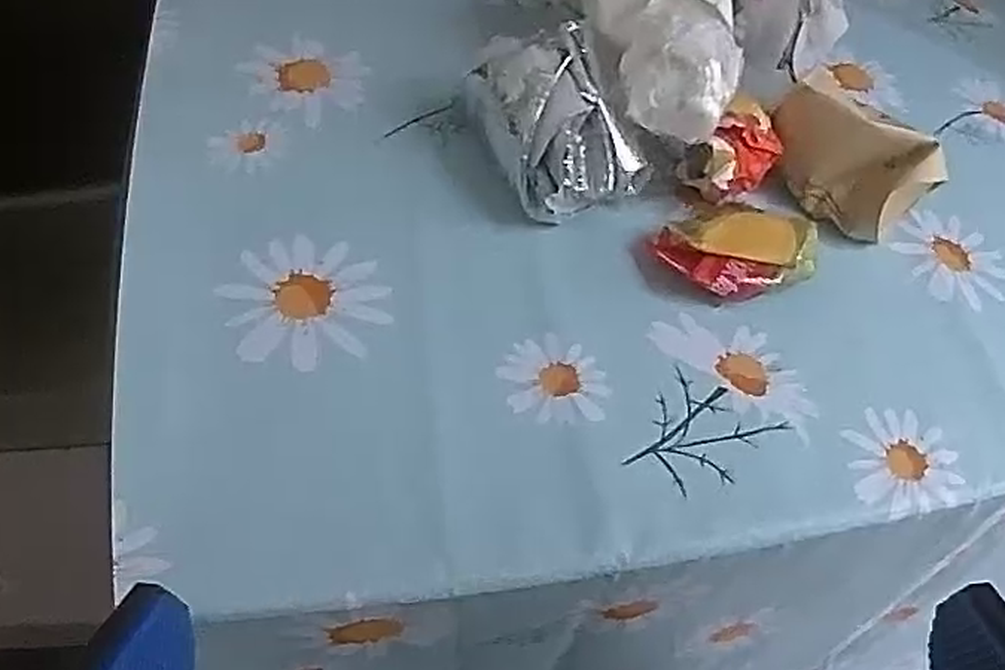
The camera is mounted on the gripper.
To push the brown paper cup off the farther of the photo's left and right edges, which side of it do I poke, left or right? Right.
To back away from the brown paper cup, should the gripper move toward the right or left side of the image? Left.
